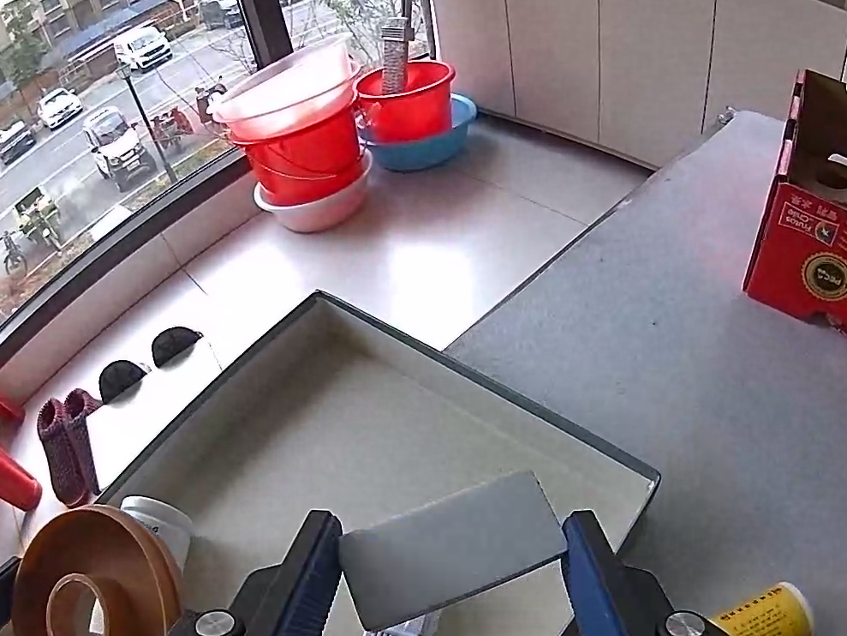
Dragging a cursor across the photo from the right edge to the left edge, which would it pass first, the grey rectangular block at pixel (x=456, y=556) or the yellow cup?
The yellow cup.
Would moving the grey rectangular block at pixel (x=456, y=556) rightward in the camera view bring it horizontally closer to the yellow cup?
Yes.
